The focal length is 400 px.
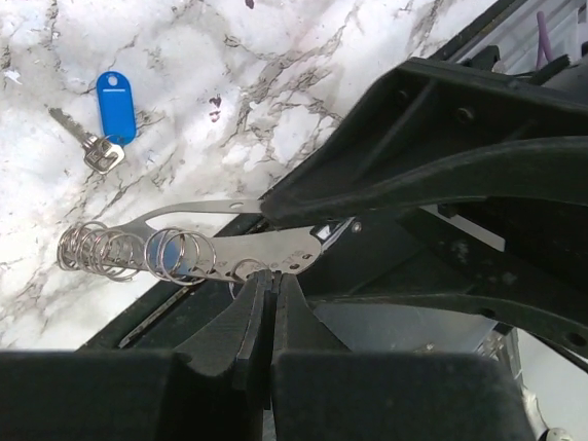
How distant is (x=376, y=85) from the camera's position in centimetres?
16.1

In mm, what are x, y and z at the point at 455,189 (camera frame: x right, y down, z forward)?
(51, -10, 126)

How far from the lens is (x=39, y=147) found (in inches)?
10.22

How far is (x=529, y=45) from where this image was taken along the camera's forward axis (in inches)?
21.30

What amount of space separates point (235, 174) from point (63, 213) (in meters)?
0.14

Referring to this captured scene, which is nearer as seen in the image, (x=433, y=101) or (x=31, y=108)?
(x=433, y=101)

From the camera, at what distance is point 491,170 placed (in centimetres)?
11.7

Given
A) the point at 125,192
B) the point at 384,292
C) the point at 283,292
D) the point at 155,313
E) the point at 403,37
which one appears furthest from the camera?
the point at 403,37

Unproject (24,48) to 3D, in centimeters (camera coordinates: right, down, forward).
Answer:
(-16.2, -10.3, 24.1)

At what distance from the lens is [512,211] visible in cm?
15.8

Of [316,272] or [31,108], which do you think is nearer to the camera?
[316,272]

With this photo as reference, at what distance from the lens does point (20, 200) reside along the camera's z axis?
262mm

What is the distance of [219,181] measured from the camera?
34.1cm

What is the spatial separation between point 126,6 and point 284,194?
0.660 ft

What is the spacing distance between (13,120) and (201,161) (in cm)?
12.8

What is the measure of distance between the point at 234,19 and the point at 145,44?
72 millimetres

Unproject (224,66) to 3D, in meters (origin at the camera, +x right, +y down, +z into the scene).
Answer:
(-0.054, -0.119, 0.314)

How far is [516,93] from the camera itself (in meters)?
0.12

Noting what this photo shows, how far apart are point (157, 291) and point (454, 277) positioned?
25.6cm

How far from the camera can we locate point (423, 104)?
5.77 inches

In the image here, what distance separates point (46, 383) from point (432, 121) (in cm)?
14.7

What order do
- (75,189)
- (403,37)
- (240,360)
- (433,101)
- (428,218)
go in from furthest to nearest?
(403,37), (75,189), (428,218), (433,101), (240,360)

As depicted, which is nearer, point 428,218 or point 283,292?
point 283,292
